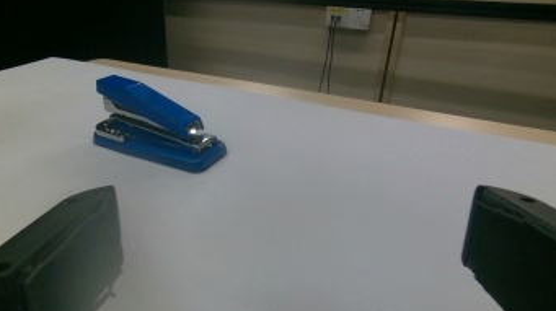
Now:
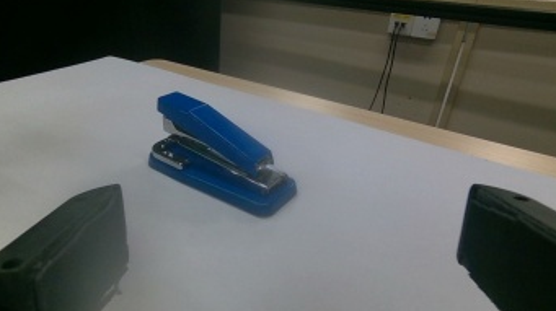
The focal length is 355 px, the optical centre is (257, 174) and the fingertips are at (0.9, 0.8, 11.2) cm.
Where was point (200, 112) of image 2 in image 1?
[135, 89]
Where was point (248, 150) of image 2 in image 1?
[179, 117]
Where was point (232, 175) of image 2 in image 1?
[168, 141]
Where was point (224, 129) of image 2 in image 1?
[157, 102]
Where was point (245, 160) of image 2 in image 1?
[176, 125]
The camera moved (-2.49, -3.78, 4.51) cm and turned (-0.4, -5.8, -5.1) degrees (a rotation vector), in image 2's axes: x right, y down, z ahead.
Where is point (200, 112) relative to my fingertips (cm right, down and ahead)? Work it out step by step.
In image 1: (135, 89)
Lens distortion: small
With the camera's turn undone = (135, 89) rotated by (0.4, 5.8, 5.1) degrees = (182, 80)
Disparity in y = 80 - 112 = -32 px
Pixels from centre = 80 - 174 = -94 px
Depth = (focal length * move down - pixels from centre * move ahead) / disparity = (355 * (-3.78) - (-94) * 4.51) / (-32) = (-1341.9 - (-423.94)) / (-32) = -917.96 / (-32) = 28.7 cm
Right of the camera ~ -4.7 cm
Down from the camera ~ -5.1 cm
From the fingertips = (right, down, depth) - fingertips = (-4.7, -5.1, 28.7) - (0.9, 0.8, 11.2) = (-5.6, -5.9, 17.5) cm
Would closing now pinch that exact spot? no
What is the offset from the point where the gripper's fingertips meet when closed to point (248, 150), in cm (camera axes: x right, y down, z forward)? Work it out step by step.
In image 1: (179, 117)
Lens distortion: small
With the camera's turn undone = (179, 117) rotated by (0.4, 5.8, 5.1) degrees = (221, 110)
Disparity in y = 110 - 150 = -40 px
Pixels from centre = 110 - 174 = -64 px
Depth = (focal length * move down - pixels from centre * move ahead) / disparity = (355 * (-3.78) - (-64) * 4.51) / (-40) = (-1341.9 - (-288.64)) / (-40) = -1053.26 / (-40) = 26.3 cm
Right of the camera = (x - centre x) * depth / focal length = (248 - 257) * 26.3 / 355 = -0.7 cm
Down from the camera = (y - centre y) * depth / focal length = (150 - 174) * 26.3 / 355 = -1.8 cm
From the fingertips = (right, down, depth) - fingertips = (-0.7, -1.8, 26.3) - (0.9, 0.8, 11.2) = (-1.6, -2.6, 15.1) cm
Would closing now pinch that exact spot? no
